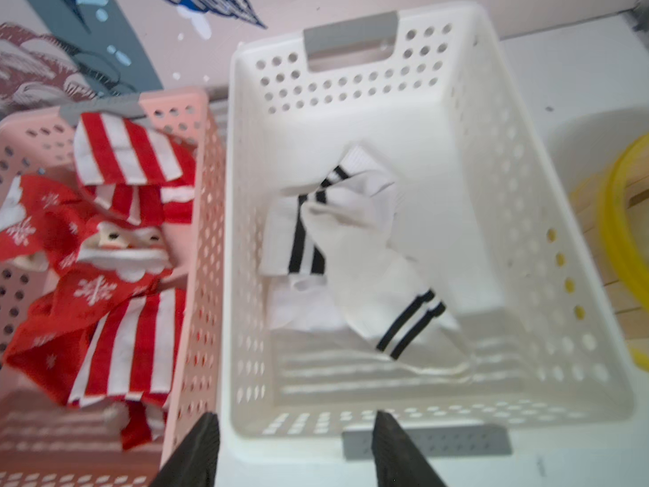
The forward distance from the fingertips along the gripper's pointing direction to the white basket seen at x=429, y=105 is 0.278 m.
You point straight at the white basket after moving 0.138 m right and 0.081 m up.
